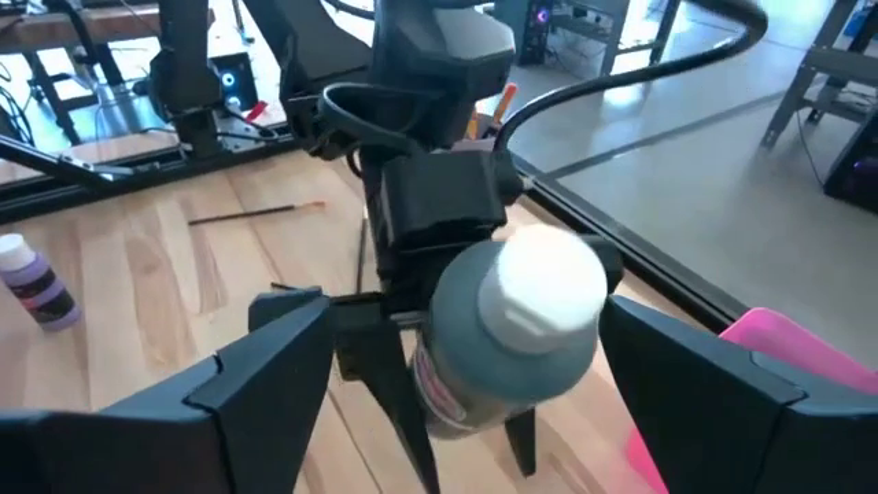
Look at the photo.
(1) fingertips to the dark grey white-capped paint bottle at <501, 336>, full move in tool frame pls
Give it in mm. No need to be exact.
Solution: 6 right, 5 down, 0 back
